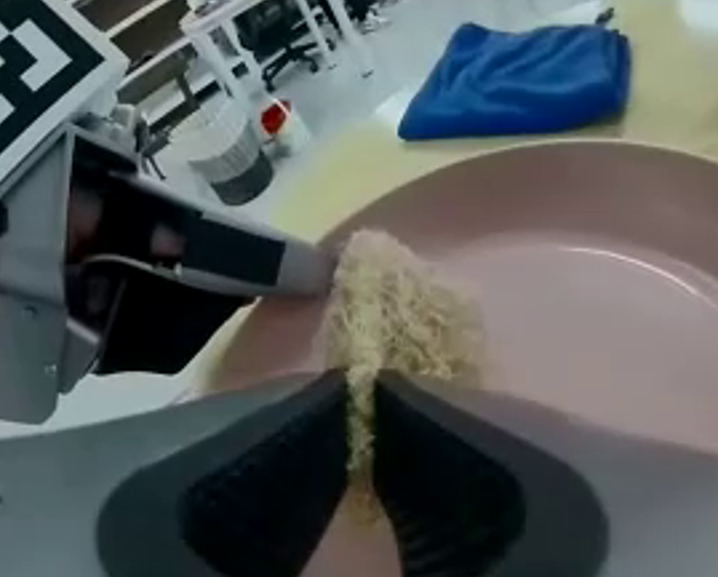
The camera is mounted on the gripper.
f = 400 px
Between the pink plate @ (700, 321) and the spot at (460, 233), the lens is nearest to the pink plate @ (700, 321).
In this image, the depth of the spot at (369, 321) is roughly 124 mm.
The image puts the spot at (465, 479) at a depth of 82 mm.
The difference in camera distance, the spot at (108, 361) minus the spot at (118, 161), is 57 mm.
The camera depth at the spot at (292, 94) is 2605 mm.
Relative to the camera, the spot at (383, 52) sits at a depth of 2451 mm.
